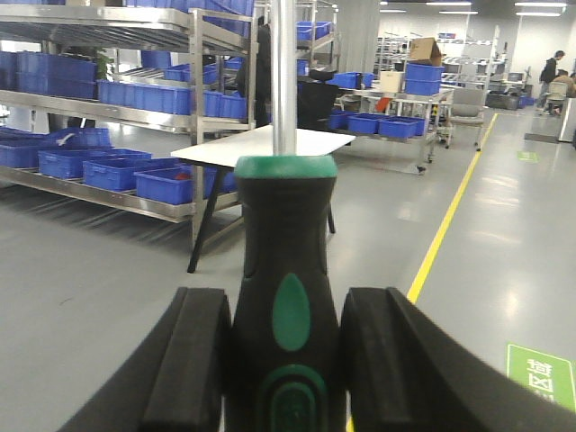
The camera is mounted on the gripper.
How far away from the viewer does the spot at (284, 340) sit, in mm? Approximately 99 millimetres.
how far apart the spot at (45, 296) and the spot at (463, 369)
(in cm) Approximately 249.9 centimetres.
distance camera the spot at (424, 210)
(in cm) Approximately 365.0 centimetres.
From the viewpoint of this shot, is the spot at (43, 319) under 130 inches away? Yes.
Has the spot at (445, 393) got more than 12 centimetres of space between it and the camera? No.
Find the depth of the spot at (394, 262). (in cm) Approximately 273.1 centimetres.
